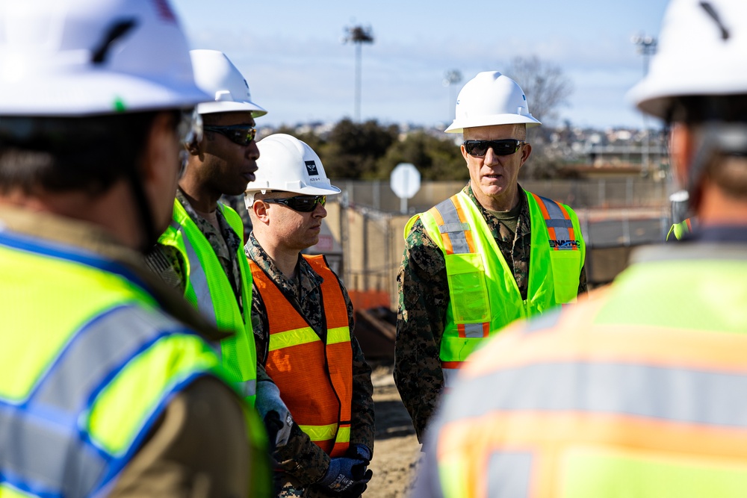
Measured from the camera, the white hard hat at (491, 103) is 343cm away.
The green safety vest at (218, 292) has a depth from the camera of 264cm.
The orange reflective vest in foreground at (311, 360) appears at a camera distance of 306cm.
